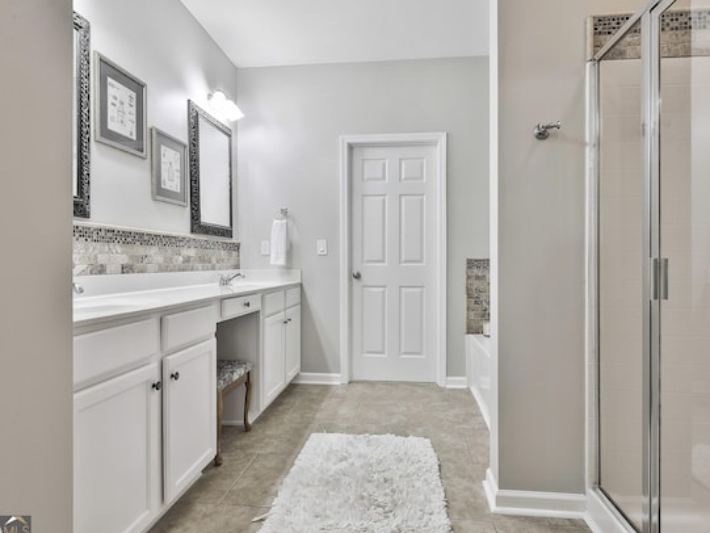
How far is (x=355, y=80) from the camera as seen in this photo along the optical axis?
126 inches

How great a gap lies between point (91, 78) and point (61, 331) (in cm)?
179

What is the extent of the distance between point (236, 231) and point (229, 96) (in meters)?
1.08

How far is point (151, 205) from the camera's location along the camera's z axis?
7.38 feet

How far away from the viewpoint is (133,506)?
1285mm

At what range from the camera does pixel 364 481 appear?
174 centimetres

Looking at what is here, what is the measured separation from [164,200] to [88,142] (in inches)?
22.1

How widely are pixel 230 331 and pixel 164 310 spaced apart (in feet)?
3.28

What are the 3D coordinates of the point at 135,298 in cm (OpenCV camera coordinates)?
(-102, 15, 185)

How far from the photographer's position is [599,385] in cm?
151

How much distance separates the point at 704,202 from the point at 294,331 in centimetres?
254

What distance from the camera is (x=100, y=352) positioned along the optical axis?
45.0 inches

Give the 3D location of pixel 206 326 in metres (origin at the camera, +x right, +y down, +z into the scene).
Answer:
(-0.64, 0.26, 1.72)

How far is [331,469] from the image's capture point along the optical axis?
1835mm

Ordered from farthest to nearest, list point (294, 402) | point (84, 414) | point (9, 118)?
point (294, 402), point (84, 414), point (9, 118)

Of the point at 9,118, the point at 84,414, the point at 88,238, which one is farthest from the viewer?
the point at 88,238

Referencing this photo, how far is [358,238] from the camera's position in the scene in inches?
129

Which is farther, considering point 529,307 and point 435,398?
point 435,398

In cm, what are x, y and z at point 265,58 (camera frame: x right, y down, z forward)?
(-72, -168, 317)

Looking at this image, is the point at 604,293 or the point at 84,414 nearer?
the point at 84,414

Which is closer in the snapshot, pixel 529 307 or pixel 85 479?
pixel 85 479

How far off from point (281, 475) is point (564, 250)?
1.61 meters

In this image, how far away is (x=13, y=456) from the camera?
459mm
